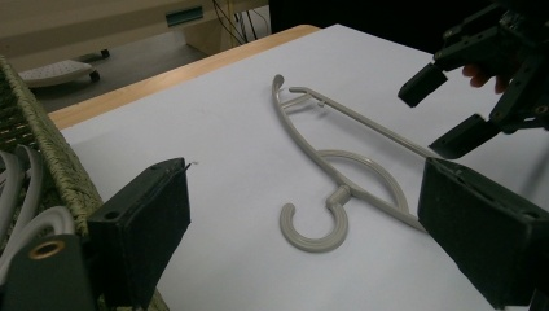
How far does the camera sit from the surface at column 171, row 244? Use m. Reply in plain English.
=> Maybe 0.084 metres.
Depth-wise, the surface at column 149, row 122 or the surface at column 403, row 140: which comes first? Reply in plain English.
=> Going with the surface at column 403, row 140.
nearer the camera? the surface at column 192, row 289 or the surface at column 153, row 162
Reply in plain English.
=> The surface at column 192, row 289, it seems.
